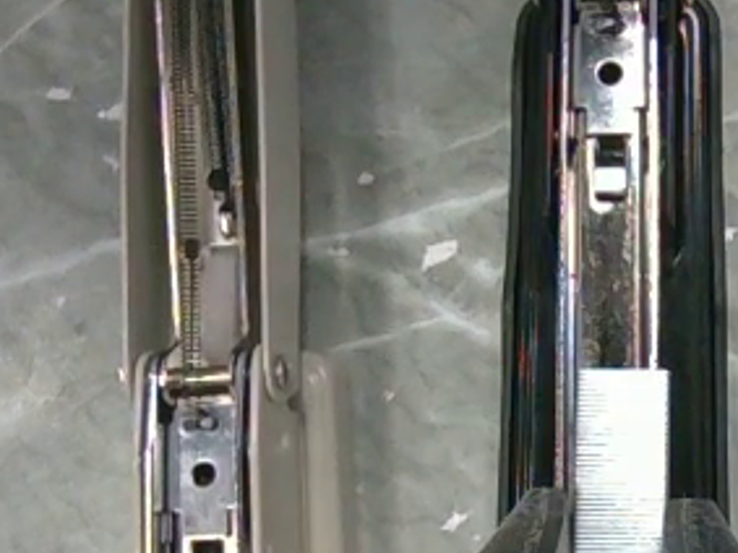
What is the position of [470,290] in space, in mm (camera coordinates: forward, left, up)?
(210, -19, -3)

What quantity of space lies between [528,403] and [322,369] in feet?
0.124

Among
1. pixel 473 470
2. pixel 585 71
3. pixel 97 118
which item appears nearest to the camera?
pixel 585 71

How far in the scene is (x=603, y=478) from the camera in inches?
5.60

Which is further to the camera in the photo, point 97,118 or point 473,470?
point 97,118

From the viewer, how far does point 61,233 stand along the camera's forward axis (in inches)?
9.24

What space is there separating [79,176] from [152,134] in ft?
0.118

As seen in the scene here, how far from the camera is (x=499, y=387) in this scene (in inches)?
8.07

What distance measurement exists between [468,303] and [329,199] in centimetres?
3.3

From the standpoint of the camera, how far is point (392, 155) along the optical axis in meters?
0.219

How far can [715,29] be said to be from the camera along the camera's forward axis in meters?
0.203

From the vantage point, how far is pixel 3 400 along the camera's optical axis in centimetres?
23.2

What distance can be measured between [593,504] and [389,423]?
0.073 meters

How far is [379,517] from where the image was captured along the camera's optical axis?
0.681ft

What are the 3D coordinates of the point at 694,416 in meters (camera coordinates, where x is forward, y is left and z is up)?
(0.182, -0.054, -0.023)

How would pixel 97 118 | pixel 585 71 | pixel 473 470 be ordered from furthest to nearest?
1. pixel 97 118
2. pixel 473 470
3. pixel 585 71

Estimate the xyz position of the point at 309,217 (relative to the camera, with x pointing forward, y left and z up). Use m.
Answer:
(0.221, 0.010, 0.010)

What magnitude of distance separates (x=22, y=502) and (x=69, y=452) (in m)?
0.012

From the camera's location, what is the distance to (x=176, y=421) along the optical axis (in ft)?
0.636

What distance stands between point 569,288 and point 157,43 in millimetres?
80

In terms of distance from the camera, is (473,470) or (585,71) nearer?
(585,71)

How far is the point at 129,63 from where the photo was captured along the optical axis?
0.675ft
